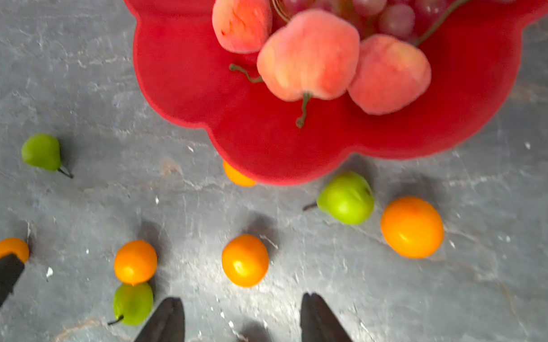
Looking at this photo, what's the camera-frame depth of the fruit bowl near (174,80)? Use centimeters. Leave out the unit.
19.8
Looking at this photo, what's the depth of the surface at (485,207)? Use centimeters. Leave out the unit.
19.7
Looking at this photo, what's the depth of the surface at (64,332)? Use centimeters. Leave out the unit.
29.0
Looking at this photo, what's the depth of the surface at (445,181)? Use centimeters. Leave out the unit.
20.0
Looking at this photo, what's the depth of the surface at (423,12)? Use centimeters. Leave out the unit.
16.0
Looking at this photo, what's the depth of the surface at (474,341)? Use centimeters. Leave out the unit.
20.5
